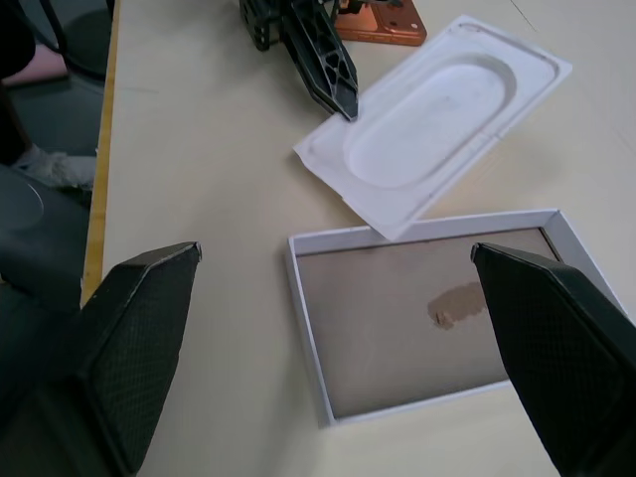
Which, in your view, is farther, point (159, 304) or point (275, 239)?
point (275, 239)

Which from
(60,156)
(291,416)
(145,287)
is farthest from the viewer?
(60,156)

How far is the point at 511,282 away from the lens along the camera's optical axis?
3.27 inches

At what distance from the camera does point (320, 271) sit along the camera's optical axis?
0.218 meters

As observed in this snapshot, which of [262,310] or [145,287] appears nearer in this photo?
[145,287]

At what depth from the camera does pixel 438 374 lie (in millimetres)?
192

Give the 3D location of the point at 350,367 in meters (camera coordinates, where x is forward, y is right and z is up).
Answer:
(0.191, 0.018, -0.063)

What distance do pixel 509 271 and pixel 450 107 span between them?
0.198 metres

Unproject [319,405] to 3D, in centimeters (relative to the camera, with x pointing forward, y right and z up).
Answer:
(18.0, 0.3, -7.8)

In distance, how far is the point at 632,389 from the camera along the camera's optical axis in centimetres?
5.4

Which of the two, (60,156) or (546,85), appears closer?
(546,85)

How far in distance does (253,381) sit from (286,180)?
12.4 centimetres

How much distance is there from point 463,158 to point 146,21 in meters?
0.279

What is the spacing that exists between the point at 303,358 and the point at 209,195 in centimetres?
11.4

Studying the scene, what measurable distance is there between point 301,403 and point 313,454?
0.071ft

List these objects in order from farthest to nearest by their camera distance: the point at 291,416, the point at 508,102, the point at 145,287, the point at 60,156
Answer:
the point at 60,156
the point at 508,102
the point at 291,416
the point at 145,287

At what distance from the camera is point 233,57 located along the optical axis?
31.2cm

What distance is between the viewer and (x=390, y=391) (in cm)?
18.6

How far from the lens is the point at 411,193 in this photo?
230 mm

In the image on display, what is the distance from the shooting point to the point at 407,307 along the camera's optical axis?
21.3cm

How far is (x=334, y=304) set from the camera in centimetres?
20.8

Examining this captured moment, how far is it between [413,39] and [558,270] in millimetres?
312

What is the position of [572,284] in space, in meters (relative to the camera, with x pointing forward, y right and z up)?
(0.068, 0.046, -0.008)
